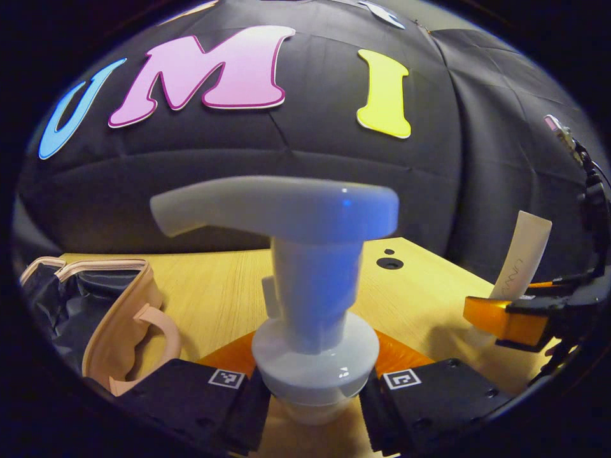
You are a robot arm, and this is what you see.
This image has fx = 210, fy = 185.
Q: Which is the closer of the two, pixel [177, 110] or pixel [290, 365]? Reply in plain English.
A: Of pixel [177, 110] and pixel [290, 365], nearest the camera position is pixel [290, 365].
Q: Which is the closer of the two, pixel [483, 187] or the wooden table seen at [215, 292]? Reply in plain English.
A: Of pixel [483, 187] and the wooden table seen at [215, 292], nearest the camera position is the wooden table seen at [215, 292].
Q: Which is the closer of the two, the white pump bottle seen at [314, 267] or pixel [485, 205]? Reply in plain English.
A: Of the white pump bottle seen at [314, 267] and pixel [485, 205], nearest the camera position is the white pump bottle seen at [314, 267].
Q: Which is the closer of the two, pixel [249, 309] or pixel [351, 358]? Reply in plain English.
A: Of pixel [249, 309] and pixel [351, 358], nearest the camera position is pixel [351, 358].
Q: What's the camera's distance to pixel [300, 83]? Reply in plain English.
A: The z-distance from the camera to pixel [300, 83] is 0.304m.
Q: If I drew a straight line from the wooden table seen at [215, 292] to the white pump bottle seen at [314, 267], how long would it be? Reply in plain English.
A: The direct distance between the wooden table seen at [215, 292] and the white pump bottle seen at [314, 267] works out to 0.295m.
